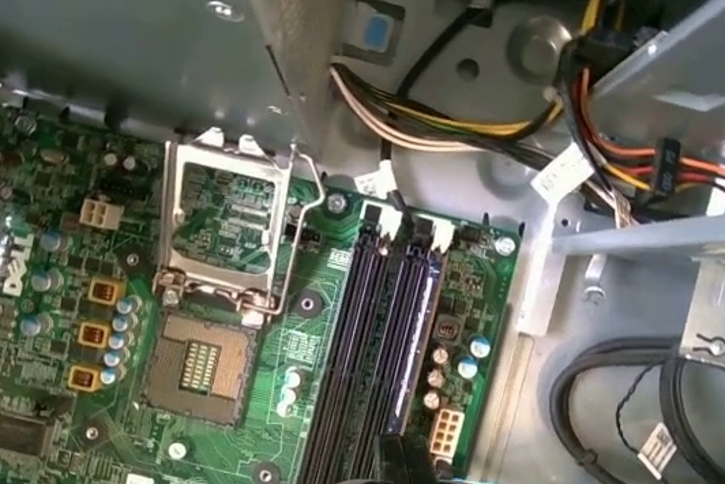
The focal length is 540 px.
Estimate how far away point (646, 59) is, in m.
0.152
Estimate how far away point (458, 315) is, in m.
0.226
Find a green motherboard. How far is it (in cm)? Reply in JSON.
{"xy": [64, 266], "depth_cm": 22.2}
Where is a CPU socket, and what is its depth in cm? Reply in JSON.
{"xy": [199, 363], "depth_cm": 22.4}
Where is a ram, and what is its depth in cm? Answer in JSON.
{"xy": [414, 329], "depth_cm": 21.0}
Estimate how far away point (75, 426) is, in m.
0.225
